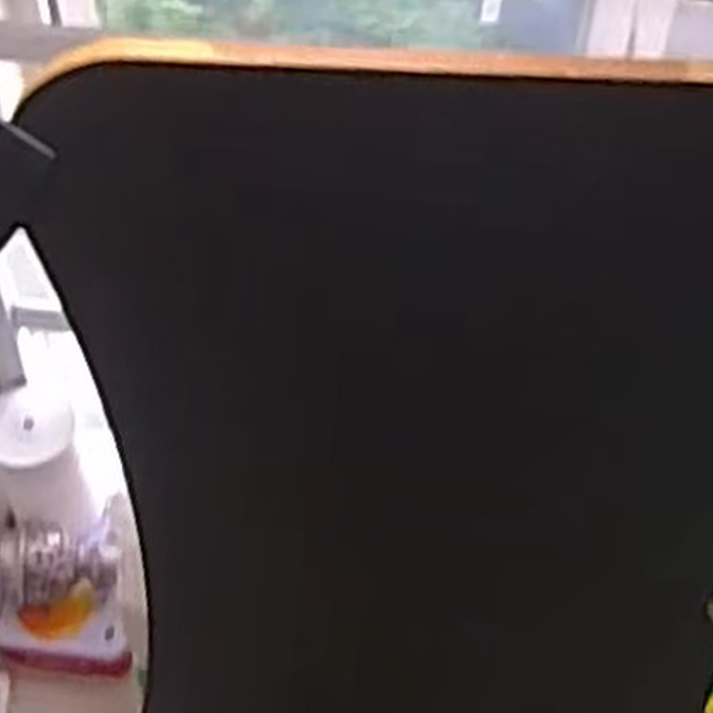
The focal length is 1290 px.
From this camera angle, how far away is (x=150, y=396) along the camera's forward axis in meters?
0.618

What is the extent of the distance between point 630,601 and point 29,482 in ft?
1.468

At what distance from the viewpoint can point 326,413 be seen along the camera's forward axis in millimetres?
653

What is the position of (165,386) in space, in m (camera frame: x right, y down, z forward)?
(-0.092, 0.014, 0.619)

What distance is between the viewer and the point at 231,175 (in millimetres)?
602

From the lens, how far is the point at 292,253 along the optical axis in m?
0.624

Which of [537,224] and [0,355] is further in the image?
[0,355]

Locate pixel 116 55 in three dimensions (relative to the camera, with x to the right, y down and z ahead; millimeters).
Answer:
(-92, -114, 499)

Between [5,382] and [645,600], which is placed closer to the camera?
[645,600]

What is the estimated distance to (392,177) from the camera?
619 mm

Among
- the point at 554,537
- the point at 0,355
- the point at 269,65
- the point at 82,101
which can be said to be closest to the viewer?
the point at 269,65

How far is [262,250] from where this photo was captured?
2.029ft

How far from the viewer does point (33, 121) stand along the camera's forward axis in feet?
1.769

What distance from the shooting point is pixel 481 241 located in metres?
0.635

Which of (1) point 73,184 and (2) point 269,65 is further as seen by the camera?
(1) point 73,184

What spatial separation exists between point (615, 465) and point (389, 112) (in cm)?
21.0

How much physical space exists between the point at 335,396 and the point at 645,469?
0.160 m

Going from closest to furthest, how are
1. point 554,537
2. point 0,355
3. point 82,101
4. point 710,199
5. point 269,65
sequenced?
point 269,65 < point 82,101 < point 710,199 < point 554,537 < point 0,355

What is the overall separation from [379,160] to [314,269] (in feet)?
0.194

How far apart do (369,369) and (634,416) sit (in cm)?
13.3

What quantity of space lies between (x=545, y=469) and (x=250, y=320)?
0.561 feet

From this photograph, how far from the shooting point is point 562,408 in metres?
0.659

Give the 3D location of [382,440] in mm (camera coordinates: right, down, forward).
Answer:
(13, 43, 662)
